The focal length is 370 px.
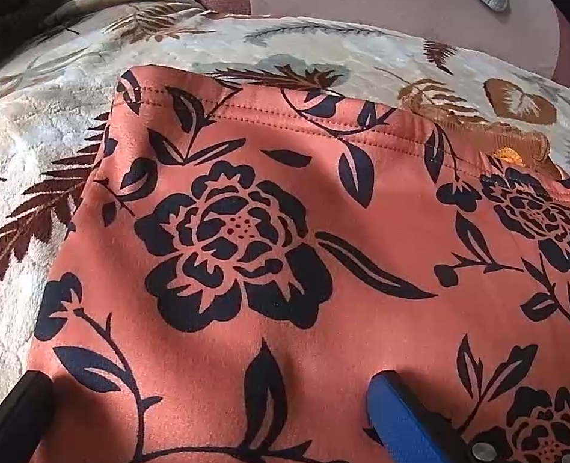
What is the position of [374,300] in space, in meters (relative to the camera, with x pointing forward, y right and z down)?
(0.126, 0.032, 0.023)

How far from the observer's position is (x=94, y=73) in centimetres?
28.4

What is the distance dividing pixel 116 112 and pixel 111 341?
0.355ft

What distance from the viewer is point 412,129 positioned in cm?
17.5

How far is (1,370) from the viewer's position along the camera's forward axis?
0.11 metres

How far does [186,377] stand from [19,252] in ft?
0.38

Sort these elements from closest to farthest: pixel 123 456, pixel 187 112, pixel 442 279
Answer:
pixel 123 456, pixel 442 279, pixel 187 112

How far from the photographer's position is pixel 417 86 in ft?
1.13

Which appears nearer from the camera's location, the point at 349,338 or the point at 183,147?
the point at 349,338

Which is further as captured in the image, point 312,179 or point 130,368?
point 312,179

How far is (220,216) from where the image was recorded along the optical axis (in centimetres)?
13.6

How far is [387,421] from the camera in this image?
9.1 centimetres

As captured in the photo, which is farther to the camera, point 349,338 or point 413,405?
point 349,338

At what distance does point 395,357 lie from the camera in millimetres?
113

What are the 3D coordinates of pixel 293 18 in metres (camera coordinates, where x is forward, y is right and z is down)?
(0.477, 0.026, -0.310)

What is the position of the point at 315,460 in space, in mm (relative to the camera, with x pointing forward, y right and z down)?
(88, 11, 63)

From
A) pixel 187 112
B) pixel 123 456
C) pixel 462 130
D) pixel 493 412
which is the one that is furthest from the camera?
pixel 462 130

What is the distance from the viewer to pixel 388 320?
0.399 ft

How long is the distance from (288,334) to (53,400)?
7.5cm

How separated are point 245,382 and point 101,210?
88mm

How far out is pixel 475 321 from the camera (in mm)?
126

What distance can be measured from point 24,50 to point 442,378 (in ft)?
1.78

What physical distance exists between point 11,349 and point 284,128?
0.16 meters
